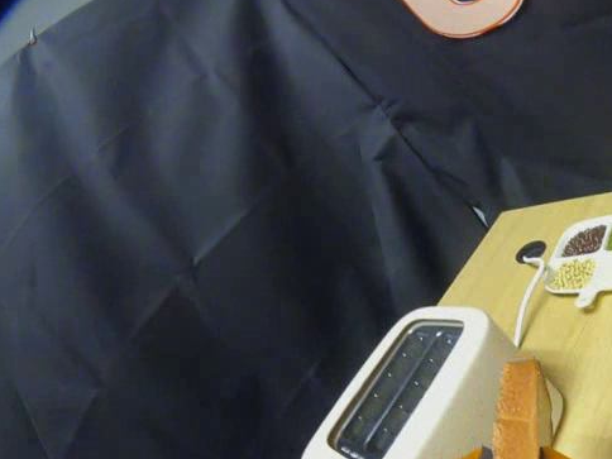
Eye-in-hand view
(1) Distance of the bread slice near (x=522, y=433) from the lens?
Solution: about 4.3 inches
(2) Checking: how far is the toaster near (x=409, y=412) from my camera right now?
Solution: about 10.1 inches
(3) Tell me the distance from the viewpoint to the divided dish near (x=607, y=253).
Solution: about 16.6 inches
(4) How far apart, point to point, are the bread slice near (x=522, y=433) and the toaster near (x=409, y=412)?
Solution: about 6.4 inches
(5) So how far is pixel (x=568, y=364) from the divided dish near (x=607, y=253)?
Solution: about 7.4 inches
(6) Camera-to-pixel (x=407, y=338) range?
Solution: about 13.6 inches
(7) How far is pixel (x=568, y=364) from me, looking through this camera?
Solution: about 13.8 inches
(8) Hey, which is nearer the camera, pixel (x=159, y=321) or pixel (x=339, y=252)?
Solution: pixel (x=159, y=321)
